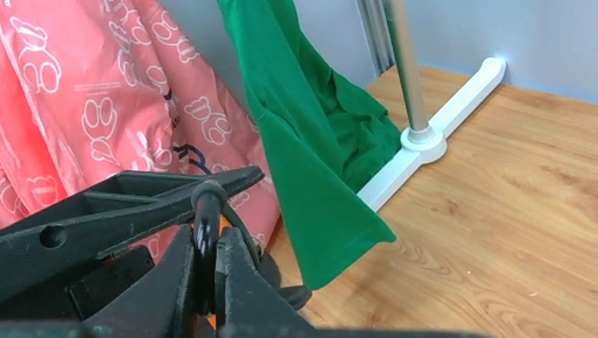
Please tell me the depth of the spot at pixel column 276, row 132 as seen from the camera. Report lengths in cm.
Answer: 39.4 cm.
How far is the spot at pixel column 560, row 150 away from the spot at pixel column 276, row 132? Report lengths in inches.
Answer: 16.9 in.
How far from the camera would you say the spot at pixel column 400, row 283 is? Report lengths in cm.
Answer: 58.5 cm.
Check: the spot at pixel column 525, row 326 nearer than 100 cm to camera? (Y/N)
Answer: Y.
